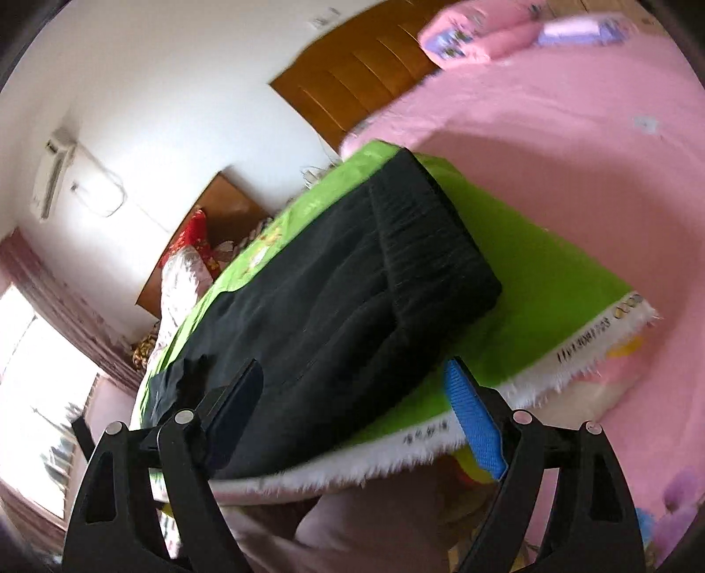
Input: Would you say the spot at (288,79) or the spot at (231,180) is farther from the camera?
Output: The spot at (231,180) is further away.
Input: Looking at this photo, what's the depth of the spot at (151,318)?
Output: Roughly 2.03m.
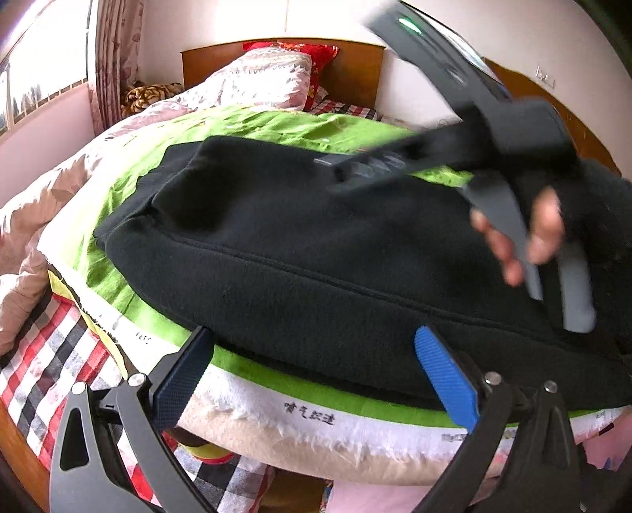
Input: Would you say the spot at (232,153) or the spot at (278,426) is farther from the camera?
Output: The spot at (232,153) is further away.
Input: Looking at this photo, what's the depth of the spot at (332,345)?
Output: Roughly 0.11m.
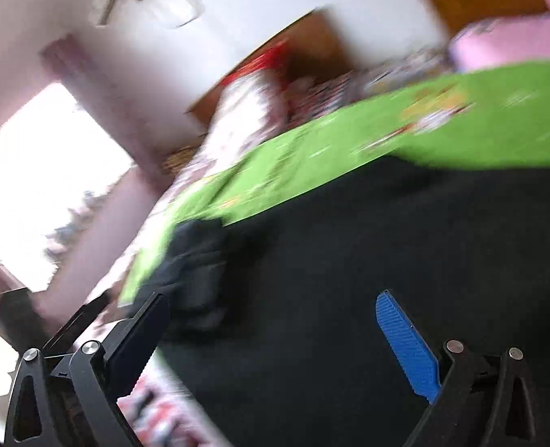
Input: Would you say the spot at (391,274) or the spot at (247,63) is farther from the camera?
Output: The spot at (247,63) is further away.
Input: Looking at this photo, what's the depth of the spot at (227,295)?
Output: Roughly 0.27m.
